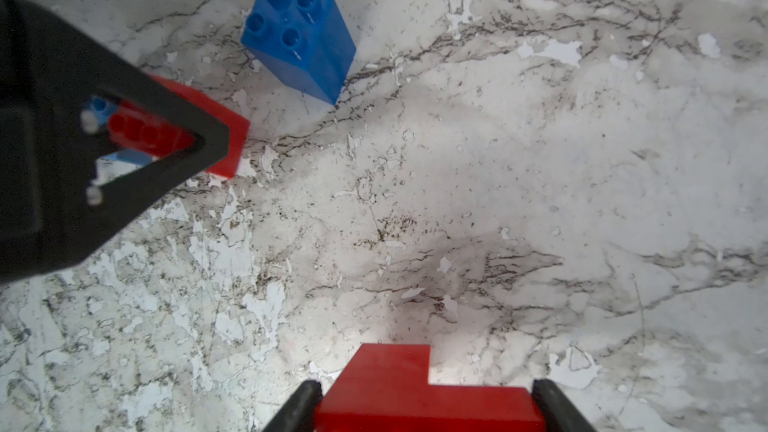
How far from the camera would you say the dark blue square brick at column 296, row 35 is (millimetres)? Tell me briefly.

Close to 130 mm.

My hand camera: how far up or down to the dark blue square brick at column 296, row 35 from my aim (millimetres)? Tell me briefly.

Estimate: 97 mm up.

